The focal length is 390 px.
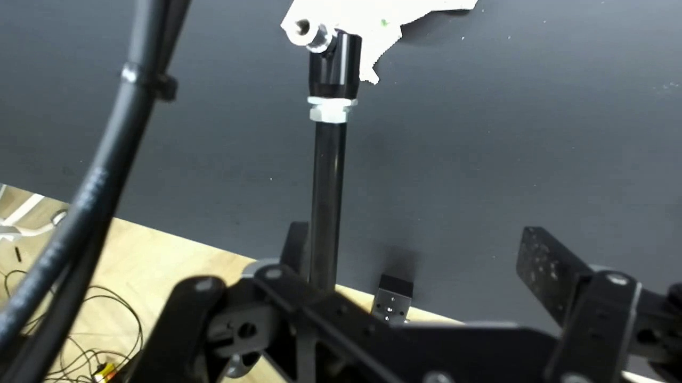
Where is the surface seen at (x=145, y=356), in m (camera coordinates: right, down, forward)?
(-0.042, 0.034, 0.082)

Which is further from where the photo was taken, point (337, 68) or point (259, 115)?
point (259, 115)

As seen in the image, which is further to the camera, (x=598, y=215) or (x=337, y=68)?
(x=598, y=215)

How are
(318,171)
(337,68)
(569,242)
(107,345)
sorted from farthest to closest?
(107,345) > (569,242) > (318,171) > (337,68)

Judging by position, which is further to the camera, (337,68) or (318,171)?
(318,171)

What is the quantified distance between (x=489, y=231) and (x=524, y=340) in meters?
0.408

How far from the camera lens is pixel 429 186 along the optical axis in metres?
0.474

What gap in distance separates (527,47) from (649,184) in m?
0.200

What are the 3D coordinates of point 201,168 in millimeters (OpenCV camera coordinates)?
(-194, -34, 535)

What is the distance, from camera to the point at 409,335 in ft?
0.281

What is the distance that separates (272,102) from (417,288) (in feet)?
1.005

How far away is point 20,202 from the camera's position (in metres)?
1.398

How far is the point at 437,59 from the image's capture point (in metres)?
0.425

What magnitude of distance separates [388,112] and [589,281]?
0.359 m

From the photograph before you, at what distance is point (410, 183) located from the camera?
0.478 meters

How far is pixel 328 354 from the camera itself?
3.82 inches

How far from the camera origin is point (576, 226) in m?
0.453

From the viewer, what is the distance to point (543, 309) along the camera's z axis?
495mm

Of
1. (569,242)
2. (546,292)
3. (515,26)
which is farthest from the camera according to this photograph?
(569,242)

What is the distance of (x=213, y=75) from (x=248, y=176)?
134mm

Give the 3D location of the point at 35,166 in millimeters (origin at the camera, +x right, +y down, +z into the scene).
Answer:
(-471, -42, 599)

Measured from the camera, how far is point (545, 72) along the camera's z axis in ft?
1.333

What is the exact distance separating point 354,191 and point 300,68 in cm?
16.2
